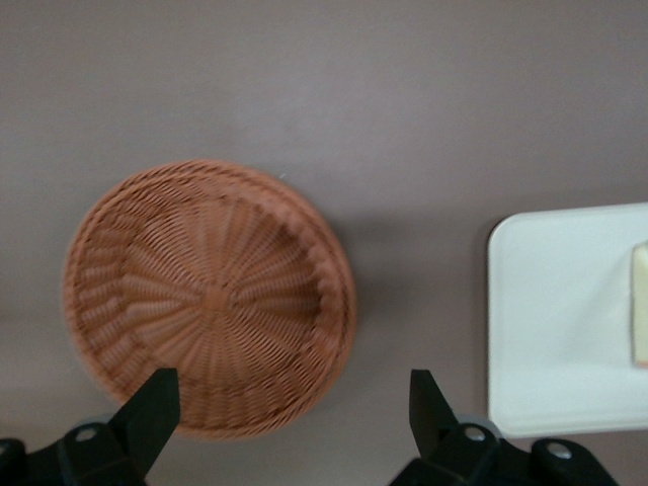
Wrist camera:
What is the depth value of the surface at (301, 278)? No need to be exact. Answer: About 17 inches.
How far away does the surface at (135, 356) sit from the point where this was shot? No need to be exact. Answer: Roughly 17 inches from the viewpoint.
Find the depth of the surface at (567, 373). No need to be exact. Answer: The camera is 18 inches from the surface at (567, 373).
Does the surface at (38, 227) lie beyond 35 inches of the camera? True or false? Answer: False
